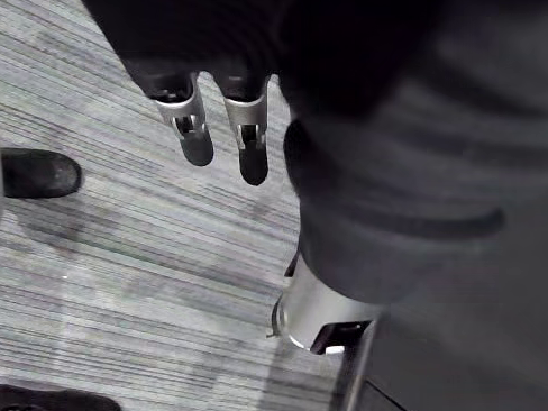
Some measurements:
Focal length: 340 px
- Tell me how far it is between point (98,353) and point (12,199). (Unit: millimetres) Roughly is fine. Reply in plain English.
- ~259 millimetres
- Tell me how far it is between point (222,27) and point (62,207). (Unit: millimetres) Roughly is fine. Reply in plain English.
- ~544 millimetres
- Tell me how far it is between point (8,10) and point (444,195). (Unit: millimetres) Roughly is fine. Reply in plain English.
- ~657 millimetres
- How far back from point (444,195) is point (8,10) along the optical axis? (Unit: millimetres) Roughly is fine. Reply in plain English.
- Roughly 443 millimetres farther from the camera.
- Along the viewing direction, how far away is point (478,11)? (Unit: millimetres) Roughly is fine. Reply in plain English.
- I'd estimate 48 millimetres.
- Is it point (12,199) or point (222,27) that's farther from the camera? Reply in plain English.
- Point (12,199) is further.
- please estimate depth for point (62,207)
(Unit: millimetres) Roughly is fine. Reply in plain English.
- Somewhere near 525 millimetres.
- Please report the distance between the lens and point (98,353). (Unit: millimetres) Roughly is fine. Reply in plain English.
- Point (98,353) sits about 535 millimetres away.
